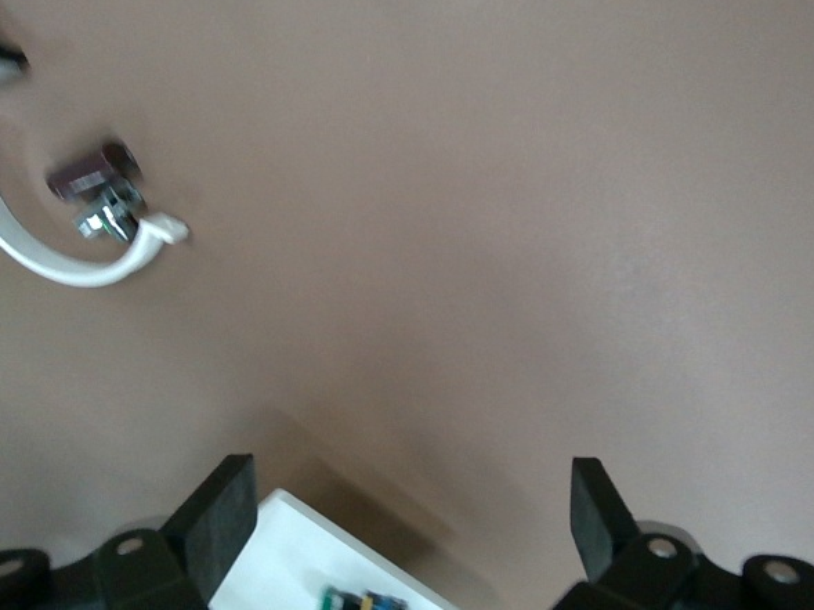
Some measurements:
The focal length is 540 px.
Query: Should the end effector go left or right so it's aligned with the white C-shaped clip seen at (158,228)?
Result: left
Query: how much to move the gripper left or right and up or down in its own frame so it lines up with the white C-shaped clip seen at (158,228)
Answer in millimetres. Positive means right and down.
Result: (-224, -83)
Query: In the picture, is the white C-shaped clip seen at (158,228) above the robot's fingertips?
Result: yes
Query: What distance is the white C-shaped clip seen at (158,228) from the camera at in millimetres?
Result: 431
